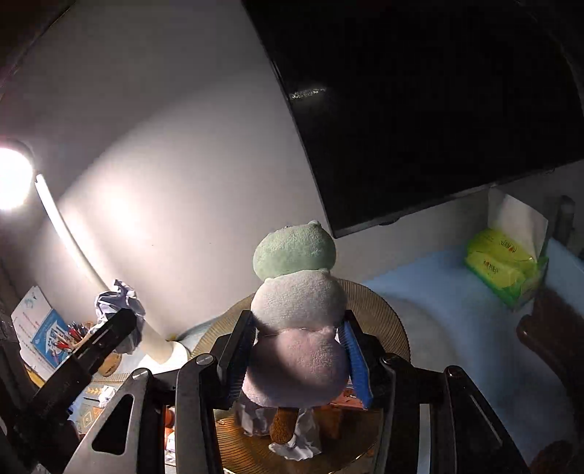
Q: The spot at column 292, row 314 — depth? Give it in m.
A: 0.109
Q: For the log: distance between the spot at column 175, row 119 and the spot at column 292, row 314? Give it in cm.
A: 29.0
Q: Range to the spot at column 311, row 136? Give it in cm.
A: 17.0
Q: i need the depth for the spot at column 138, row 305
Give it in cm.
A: 14.3
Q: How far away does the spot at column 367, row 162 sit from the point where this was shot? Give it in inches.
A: 7.1
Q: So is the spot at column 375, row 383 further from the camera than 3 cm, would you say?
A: Yes
